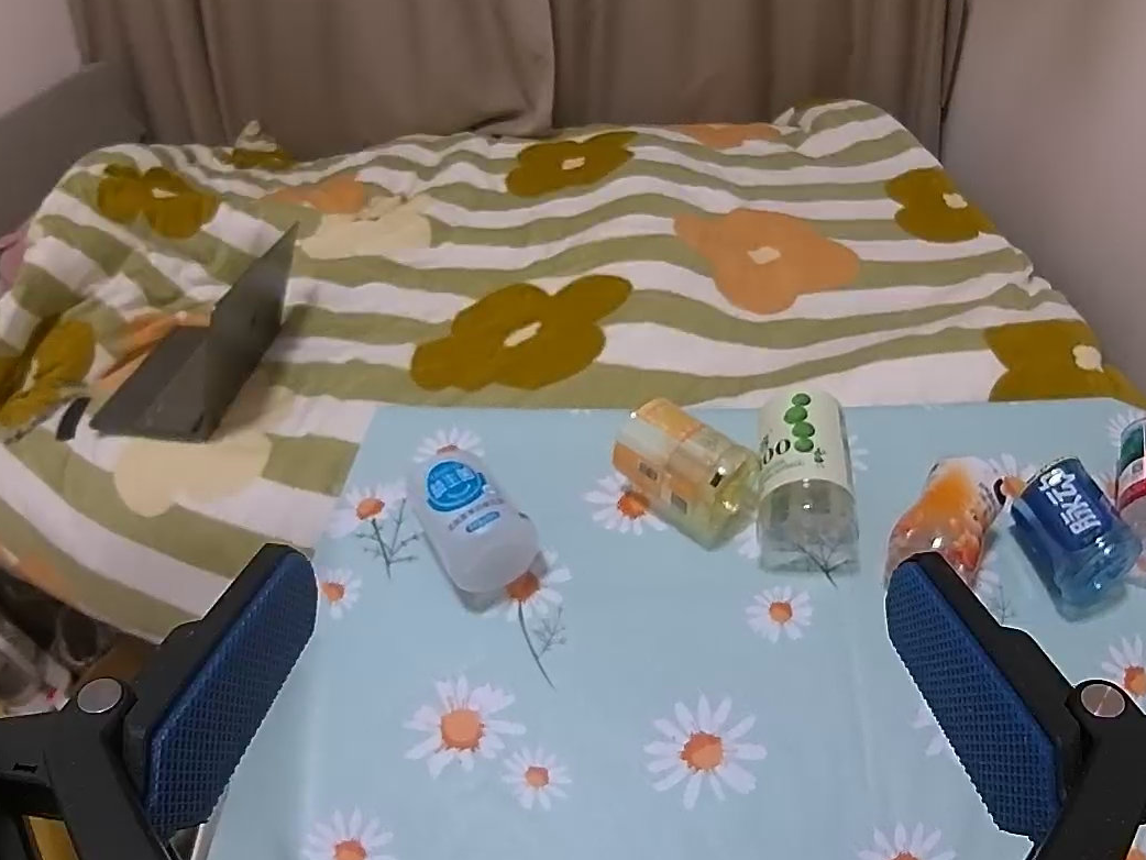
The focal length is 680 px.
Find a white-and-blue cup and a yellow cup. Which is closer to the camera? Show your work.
White-and-blue cup: pixel (471, 526), depth: about 37.7 cm
Yellow cup: pixel (687, 470), depth: about 41.6 cm
Comparison: 37.7 < 41.6
Closer: white-and-blue cup
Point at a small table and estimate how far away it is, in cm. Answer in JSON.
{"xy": [664, 784], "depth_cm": 30.5}
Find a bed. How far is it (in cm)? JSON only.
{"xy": [609, 257], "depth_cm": 100.0}
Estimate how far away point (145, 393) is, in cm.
84.3
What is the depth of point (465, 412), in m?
0.539
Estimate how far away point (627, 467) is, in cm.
44.5
